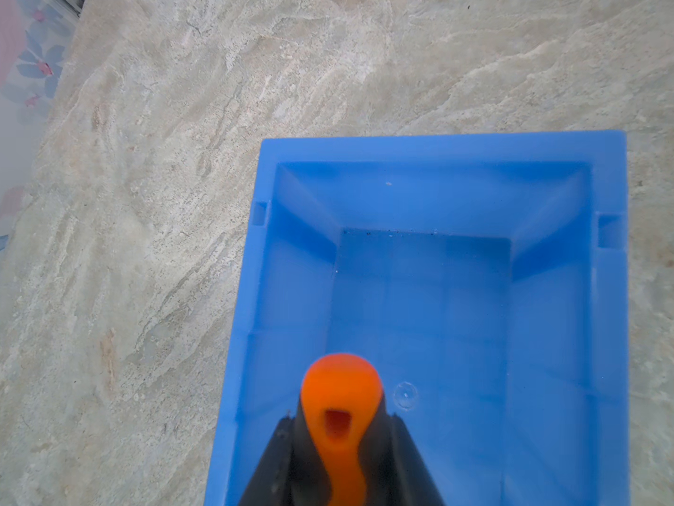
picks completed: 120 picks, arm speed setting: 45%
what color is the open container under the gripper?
bright blue

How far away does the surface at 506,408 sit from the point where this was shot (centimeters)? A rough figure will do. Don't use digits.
twenty-one centimetres

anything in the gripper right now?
an orange object, partly in view

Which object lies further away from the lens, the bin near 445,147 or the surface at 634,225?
the surface at 634,225

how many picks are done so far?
120 picks

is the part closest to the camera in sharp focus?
no, it's a bit blurry

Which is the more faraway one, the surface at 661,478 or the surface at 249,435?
the surface at 661,478

